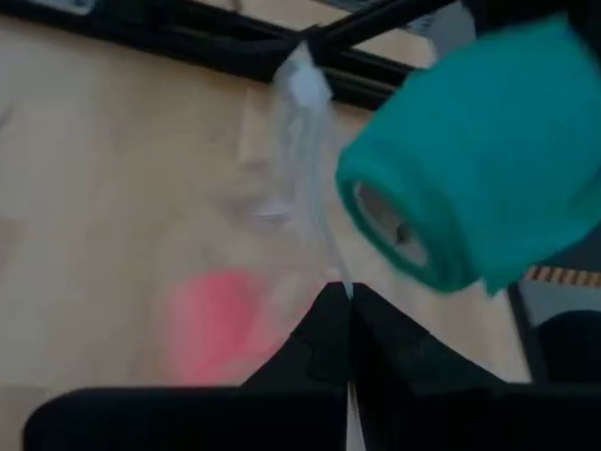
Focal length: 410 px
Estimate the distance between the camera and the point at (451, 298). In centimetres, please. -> The camera sees the point at (451, 298) at a depth of 33.5 cm.
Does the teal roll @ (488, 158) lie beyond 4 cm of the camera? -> Yep.
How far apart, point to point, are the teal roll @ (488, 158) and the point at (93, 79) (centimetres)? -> The straight-line distance between the teal roll @ (488, 158) and the point at (93, 79) is 35.1 cm.
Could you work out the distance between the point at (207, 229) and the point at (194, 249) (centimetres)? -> distance from the point at (207, 229) to the point at (194, 249) is roughly 1.9 cm
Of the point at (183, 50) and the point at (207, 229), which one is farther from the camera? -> Of the pair the point at (207, 229) and the point at (183, 50), the one farther out is the point at (183, 50).
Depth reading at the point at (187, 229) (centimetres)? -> In this image, the depth of the point at (187, 229) is roughly 29.6 cm.
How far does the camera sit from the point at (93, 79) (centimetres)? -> From the viewpoint of this photo, the point at (93, 79) is 34.4 cm away.
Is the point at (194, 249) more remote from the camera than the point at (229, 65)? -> Nope.
